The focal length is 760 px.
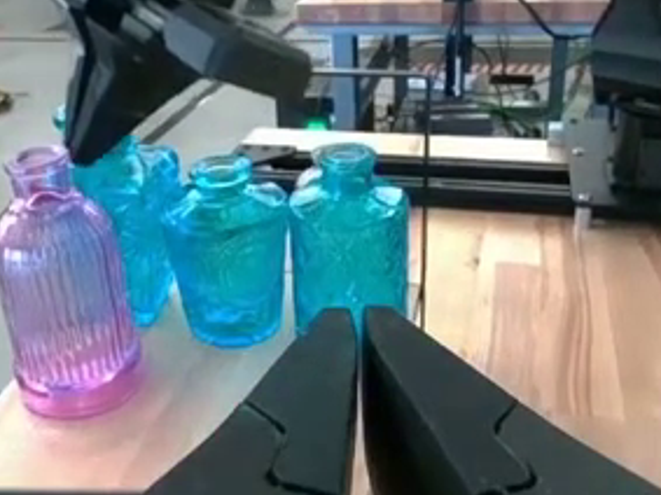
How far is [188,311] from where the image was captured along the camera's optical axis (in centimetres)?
43.3

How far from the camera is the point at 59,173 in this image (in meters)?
0.357

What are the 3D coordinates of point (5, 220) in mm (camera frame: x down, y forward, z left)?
(-12, 344, 151)

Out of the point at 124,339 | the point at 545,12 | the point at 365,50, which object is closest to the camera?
the point at 124,339

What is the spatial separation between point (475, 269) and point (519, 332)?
85 millimetres

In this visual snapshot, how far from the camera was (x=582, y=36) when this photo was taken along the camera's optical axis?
159.4cm

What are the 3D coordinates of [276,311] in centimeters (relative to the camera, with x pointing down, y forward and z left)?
(3.6, 43.4, 3.1)

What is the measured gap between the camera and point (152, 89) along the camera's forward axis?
344 mm

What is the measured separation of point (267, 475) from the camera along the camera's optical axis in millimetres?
60

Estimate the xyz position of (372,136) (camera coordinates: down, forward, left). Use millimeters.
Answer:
(-126, 855, -47)

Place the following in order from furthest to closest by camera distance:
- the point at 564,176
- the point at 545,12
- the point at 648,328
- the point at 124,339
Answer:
the point at 545,12 → the point at 564,176 → the point at 648,328 → the point at 124,339

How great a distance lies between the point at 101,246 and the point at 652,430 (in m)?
0.307

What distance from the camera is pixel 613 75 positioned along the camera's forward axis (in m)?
0.595

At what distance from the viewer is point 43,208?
1.144ft

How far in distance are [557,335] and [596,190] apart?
195 mm

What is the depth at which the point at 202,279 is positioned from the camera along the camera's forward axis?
411 mm

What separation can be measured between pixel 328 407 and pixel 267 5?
231.16 inches

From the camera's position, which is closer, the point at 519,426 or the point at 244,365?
the point at 519,426

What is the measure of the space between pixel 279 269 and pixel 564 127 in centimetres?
45.7

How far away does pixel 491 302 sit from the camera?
540 mm

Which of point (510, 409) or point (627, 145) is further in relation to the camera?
point (627, 145)

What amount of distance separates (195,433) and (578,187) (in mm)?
422
